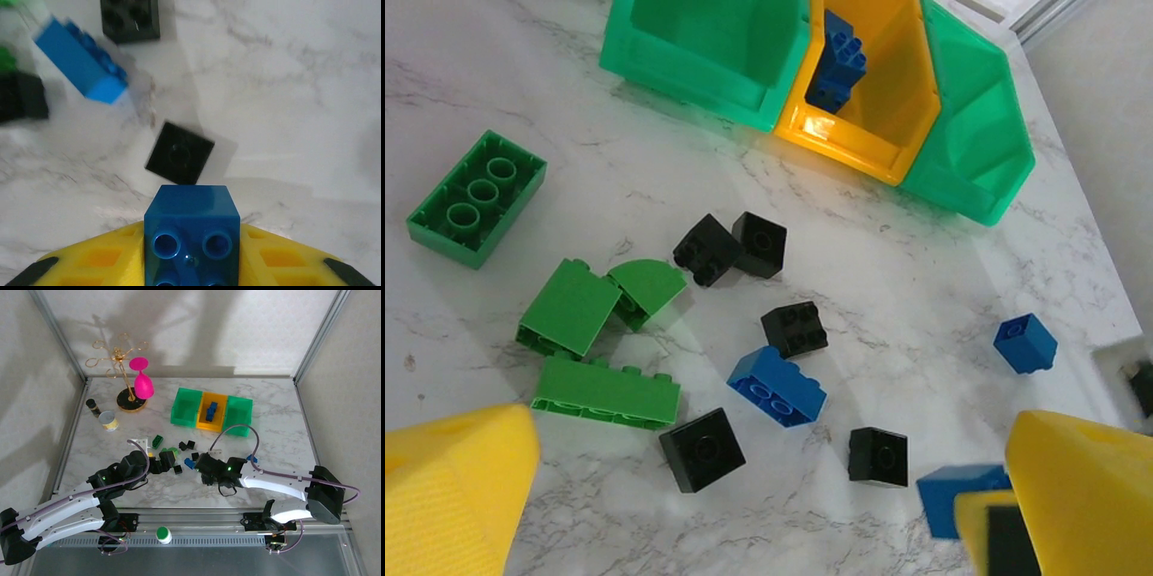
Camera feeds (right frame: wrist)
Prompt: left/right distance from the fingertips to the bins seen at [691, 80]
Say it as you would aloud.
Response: left: five centimetres

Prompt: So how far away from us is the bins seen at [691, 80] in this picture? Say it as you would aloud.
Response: thirty centimetres

